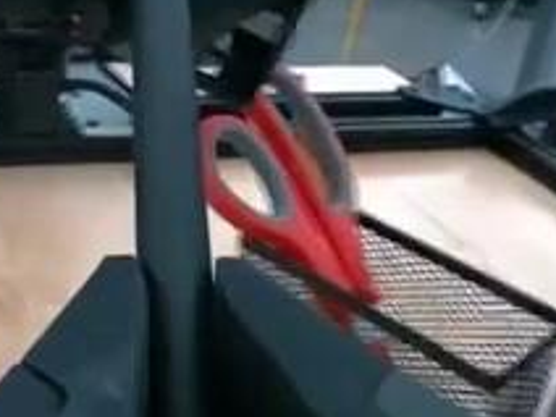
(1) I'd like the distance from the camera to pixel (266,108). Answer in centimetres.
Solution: Pixel (266,108) sits about 31.5 centimetres away.
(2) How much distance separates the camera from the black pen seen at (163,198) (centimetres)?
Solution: I'd estimate 10.8 centimetres.
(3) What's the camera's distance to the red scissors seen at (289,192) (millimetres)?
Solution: 313 millimetres, roughly.
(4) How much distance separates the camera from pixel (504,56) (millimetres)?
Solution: 3666 millimetres.
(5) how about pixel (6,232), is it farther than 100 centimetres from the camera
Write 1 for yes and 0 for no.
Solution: 0
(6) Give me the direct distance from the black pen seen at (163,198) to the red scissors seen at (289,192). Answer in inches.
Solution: Roughly 8.1 inches.
